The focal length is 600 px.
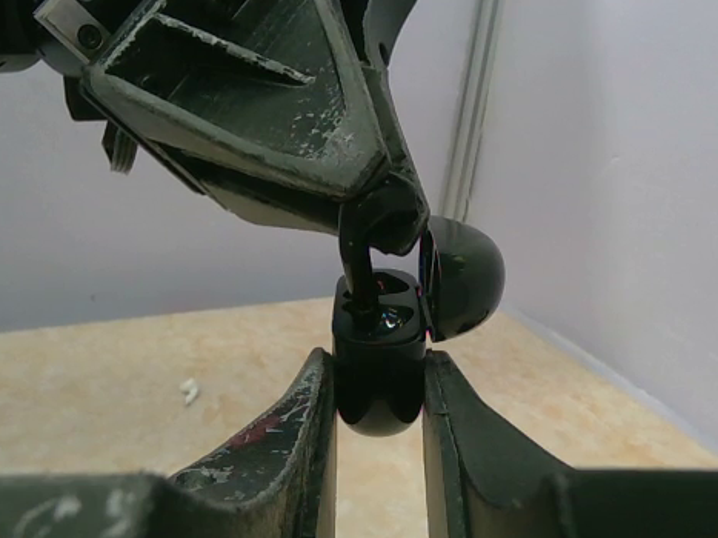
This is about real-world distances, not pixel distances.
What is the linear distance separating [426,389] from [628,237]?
0.644 metres

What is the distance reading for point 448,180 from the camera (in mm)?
942

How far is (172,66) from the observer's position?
156 millimetres

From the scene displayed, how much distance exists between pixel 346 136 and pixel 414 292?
0.036 m

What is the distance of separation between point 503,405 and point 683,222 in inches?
10.98

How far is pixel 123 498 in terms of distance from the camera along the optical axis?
3.7 centimetres

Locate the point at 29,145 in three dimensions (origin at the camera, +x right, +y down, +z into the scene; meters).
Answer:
(-0.351, -0.132, 0.672)

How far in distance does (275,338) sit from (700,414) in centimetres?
48.3

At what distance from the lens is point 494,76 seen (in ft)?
2.866

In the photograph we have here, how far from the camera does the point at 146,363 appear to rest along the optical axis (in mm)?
633

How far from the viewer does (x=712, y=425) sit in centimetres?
61.1

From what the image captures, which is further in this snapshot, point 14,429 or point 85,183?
point 85,183

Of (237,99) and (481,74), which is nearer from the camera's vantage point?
(237,99)

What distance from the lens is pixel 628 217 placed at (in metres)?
0.691

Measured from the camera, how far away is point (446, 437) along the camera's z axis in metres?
0.092

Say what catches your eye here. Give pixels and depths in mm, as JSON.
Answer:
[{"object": "black case", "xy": [375, 401], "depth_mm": 126}, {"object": "black earbud", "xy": [359, 274], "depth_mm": 126}]

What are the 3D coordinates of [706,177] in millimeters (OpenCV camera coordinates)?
(362, -96, 600)

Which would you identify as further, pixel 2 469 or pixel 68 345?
pixel 68 345
